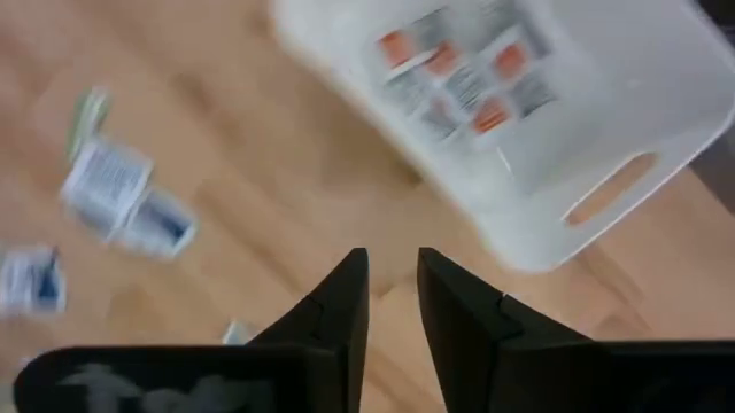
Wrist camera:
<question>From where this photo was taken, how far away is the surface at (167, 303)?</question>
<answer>I'd say 31.3 centimeters.</answer>
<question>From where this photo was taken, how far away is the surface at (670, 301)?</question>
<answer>I'd say 28.6 centimeters.</answer>
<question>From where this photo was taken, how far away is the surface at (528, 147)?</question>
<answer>I'd say 27.0 centimeters.</answer>
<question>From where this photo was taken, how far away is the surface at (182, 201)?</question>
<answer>I'd say 28.9 centimeters.</answer>
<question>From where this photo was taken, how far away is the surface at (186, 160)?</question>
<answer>I'd say 28.0 centimeters.</answer>
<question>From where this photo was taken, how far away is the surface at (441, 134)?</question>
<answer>I'd say 26.3 centimeters.</answer>
